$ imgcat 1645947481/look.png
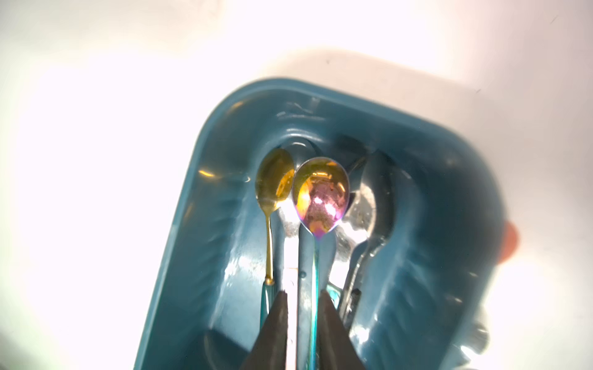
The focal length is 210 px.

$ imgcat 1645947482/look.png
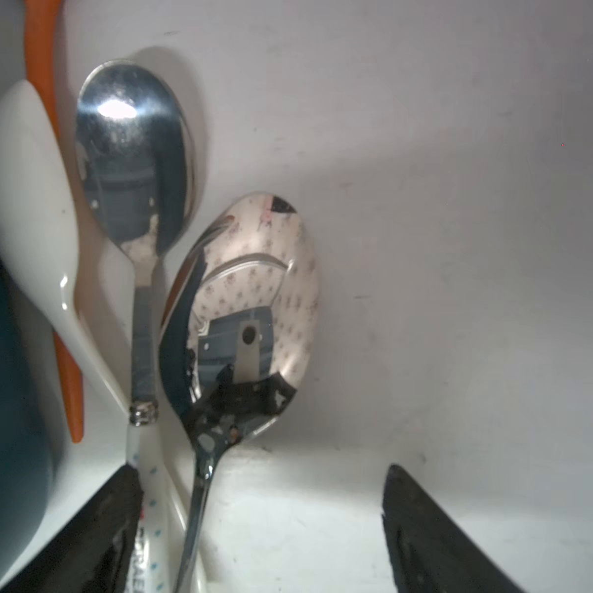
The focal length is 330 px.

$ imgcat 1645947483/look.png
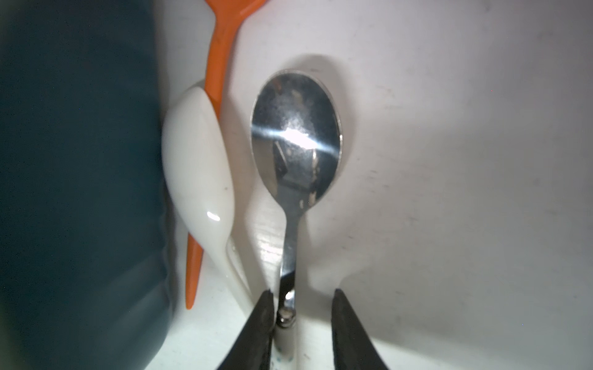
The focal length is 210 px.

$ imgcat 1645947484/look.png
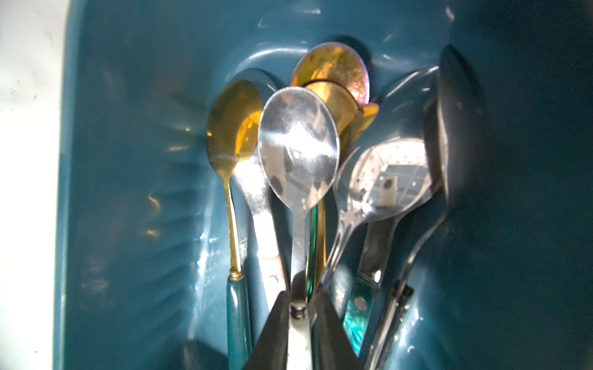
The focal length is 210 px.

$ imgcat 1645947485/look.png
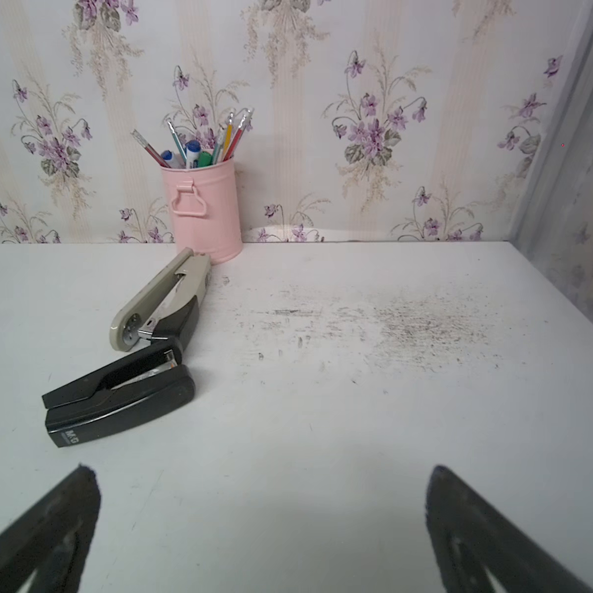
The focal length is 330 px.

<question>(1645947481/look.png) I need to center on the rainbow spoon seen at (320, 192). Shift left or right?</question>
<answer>right</answer>
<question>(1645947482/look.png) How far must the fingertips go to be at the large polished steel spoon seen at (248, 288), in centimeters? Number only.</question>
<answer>5.3</answer>
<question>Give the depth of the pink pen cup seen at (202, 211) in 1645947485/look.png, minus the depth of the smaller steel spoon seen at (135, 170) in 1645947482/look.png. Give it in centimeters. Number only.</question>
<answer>32.0</answer>
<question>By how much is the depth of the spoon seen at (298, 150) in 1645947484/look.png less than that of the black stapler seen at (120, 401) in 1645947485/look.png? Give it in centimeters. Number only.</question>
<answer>14.8</answer>
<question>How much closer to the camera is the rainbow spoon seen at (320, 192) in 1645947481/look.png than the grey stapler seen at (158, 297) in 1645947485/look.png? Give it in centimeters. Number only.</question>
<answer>19.0</answer>
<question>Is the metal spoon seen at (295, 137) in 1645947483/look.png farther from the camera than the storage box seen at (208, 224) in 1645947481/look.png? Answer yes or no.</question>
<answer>No.</answer>
